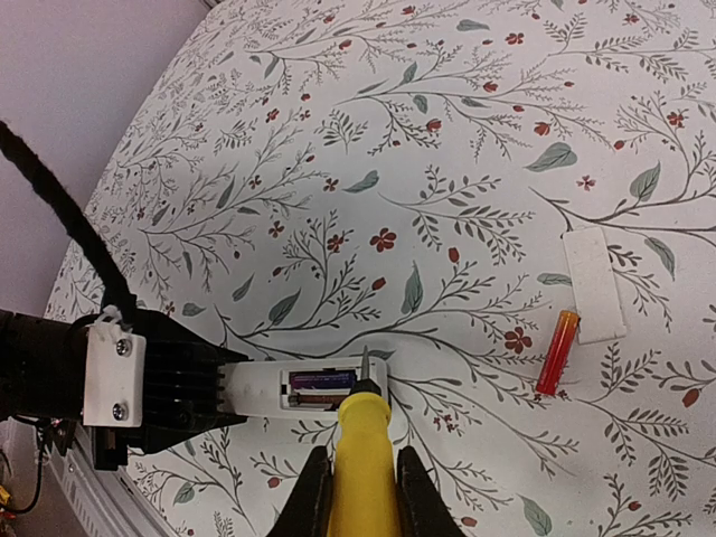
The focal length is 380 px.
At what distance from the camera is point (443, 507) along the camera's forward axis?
6.1cm

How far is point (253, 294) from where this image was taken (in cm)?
27.8

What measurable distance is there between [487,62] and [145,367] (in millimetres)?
298

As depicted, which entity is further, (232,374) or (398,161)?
(398,161)

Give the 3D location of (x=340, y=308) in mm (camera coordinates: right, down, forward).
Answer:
(-12, 26, 240)

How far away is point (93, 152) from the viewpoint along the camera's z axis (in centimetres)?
54.4

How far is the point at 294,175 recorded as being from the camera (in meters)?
0.303

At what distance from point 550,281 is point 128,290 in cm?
19.5

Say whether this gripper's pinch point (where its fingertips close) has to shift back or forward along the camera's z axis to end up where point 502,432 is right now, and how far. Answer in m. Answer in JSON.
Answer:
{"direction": "forward", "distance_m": 0.080}

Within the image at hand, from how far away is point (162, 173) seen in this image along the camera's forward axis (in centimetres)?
41.7

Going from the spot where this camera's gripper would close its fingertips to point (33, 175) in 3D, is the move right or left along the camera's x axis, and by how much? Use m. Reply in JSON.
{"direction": "left", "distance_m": 0.087}

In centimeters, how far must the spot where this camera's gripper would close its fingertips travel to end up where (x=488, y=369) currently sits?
11.5

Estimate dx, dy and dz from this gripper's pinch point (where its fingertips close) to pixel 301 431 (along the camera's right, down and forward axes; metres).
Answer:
(-0.038, 0.051, 0.129)

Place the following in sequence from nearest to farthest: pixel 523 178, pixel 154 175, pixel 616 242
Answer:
pixel 616 242, pixel 523 178, pixel 154 175

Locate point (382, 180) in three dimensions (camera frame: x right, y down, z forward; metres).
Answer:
(0.015, -0.060, 0.261)

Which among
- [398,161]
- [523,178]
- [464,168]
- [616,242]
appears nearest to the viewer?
[616,242]

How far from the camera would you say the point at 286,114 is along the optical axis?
34.0 cm

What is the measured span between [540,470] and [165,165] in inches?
19.09

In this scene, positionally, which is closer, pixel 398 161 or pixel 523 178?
pixel 523 178

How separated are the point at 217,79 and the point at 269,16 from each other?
0.127m

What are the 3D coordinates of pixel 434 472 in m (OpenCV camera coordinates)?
(0.040, 0.109, 0.180)

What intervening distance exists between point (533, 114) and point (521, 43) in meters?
0.080

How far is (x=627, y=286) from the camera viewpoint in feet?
0.548

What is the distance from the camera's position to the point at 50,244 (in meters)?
0.505

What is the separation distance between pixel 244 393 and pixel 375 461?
0.165m

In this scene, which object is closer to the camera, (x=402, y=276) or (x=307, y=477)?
(x=307, y=477)

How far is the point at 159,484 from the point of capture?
25.9 cm
